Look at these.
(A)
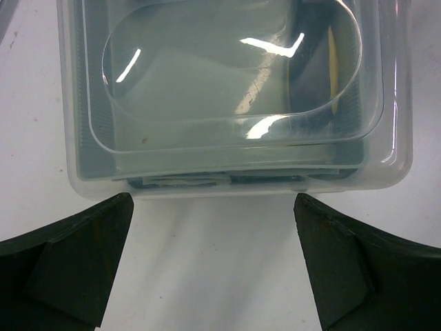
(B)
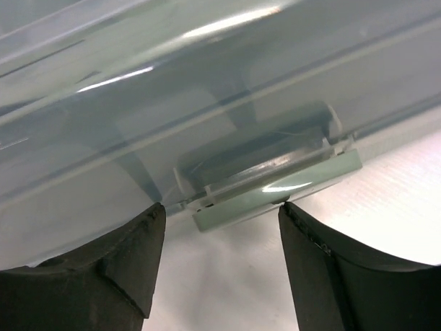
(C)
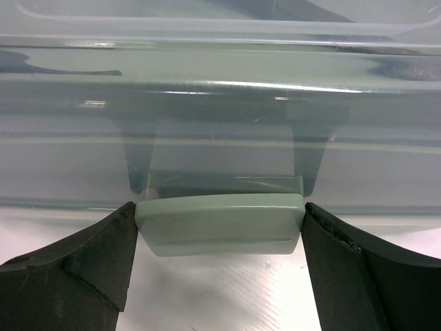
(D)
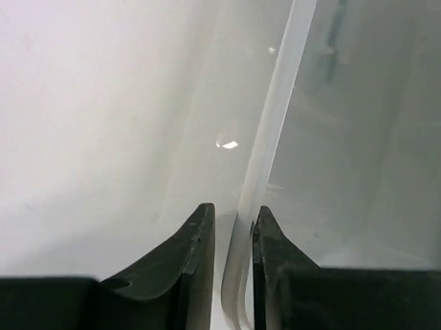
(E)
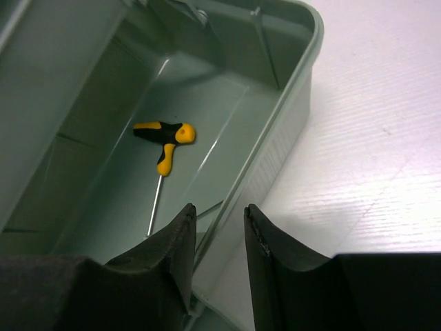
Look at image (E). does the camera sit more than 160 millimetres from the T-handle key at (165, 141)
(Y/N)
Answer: Y
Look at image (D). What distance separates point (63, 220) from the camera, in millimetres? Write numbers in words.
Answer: three hundred seventeen millimetres
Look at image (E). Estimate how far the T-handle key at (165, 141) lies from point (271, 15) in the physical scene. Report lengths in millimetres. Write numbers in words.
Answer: one hundred thirty-nine millimetres
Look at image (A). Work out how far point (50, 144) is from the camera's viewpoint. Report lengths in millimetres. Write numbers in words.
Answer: three hundred seventy-two millimetres
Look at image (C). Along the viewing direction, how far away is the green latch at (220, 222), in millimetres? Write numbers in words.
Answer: one hundred twenty-eight millimetres
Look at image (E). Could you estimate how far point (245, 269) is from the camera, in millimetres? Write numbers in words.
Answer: two hundred twenty-five millimetres
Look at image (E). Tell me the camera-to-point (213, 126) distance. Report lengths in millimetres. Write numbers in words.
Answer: two hundred forty-four millimetres
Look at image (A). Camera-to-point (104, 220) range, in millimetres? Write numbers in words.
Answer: one hundred eighteen millimetres
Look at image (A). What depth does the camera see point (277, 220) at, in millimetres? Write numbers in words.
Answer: three hundred forty millimetres
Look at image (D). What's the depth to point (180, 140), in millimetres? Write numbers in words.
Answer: three hundred thirty-one millimetres
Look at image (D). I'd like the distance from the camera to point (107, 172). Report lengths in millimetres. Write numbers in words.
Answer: three hundred twenty-three millimetres
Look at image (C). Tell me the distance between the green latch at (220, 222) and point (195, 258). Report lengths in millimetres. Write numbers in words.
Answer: one hundred forty-six millimetres
